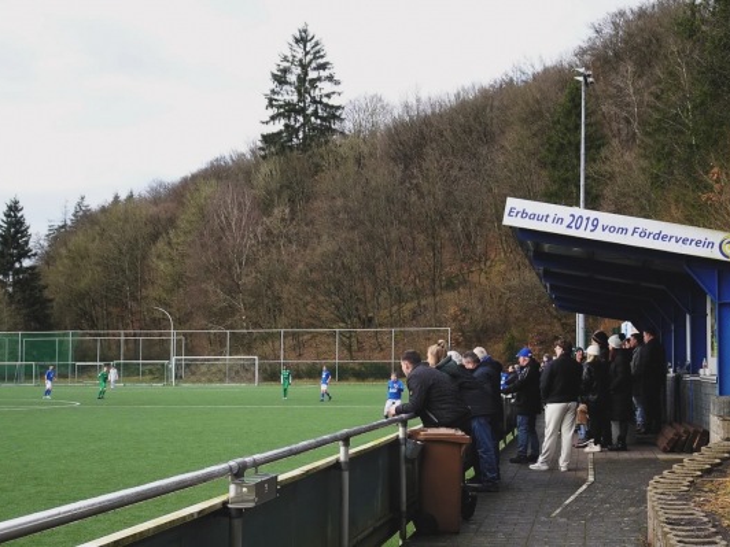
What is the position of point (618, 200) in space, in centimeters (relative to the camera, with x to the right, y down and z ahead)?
(1261, -362, 5743)

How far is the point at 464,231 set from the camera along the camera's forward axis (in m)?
77.3

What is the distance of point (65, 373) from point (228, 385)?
1342cm

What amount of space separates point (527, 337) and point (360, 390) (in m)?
11.6

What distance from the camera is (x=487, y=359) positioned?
50.2 ft

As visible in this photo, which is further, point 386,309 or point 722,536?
point 386,309

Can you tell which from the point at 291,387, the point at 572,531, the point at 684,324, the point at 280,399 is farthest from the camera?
the point at 291,387

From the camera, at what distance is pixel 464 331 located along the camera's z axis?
68491 mm

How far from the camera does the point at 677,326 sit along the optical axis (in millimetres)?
23201

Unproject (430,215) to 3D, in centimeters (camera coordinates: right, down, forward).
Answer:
(445, -393, 7882)

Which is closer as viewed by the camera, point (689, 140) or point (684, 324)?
point (684, 324)

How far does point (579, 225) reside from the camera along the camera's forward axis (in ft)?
53.3

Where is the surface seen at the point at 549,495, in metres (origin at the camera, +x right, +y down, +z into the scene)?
(2.08, 2.50, 13.00)

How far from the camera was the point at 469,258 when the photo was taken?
253 feet

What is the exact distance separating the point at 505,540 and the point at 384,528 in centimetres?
115

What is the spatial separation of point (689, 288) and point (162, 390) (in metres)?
42.4

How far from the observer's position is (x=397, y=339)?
6892 cm

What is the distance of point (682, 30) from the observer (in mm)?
46399

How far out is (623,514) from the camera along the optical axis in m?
11.3

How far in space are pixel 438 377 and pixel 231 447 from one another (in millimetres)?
10624

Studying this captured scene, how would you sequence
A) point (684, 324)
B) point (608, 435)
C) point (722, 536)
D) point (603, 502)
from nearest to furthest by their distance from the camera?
point (722, 536)
point (603, 502)
point (608, 435)
point (684, 324)

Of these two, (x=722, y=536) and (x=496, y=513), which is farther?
(x=496, y=513)

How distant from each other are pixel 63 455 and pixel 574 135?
51.6m
